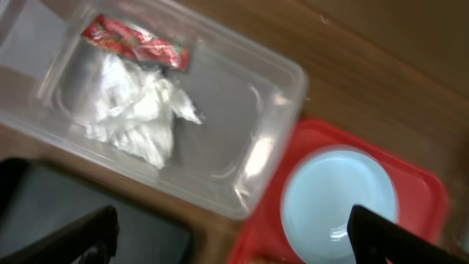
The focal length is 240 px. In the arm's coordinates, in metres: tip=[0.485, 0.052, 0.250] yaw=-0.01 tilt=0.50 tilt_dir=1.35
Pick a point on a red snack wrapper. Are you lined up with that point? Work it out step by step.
Red snack wrapper: at (108, 33)
Where the gripper would land: (215, 161)
Error right in the image ≈ -0.148 m
Error up in the image ≈ 0.175 m
Image right, in the arm's axes = (cos(yaw), sin(yaw)) = (cos(-0.01), sin(-0.01)) = (1.000, -0.010)
Image up, in the arm's axes = (-sin(yaw), cos(yaw)) = (0.010, 1.000)
Move = error right × image right + error up × image up = -0.148 × (1.000, -0.010) + 0.175 × (0.010, 1.000) = (-0.146, 0.176) m
Goal = tip + move = (0.485, 0.052) + (-0.146, 0.176) = (0.339, 0.228) m
Length of the move = √((-0.146)² + 0.176²) = 0.229 m
Lined up (within 0.02 m)? 0.229 ≥ 0.02, so no
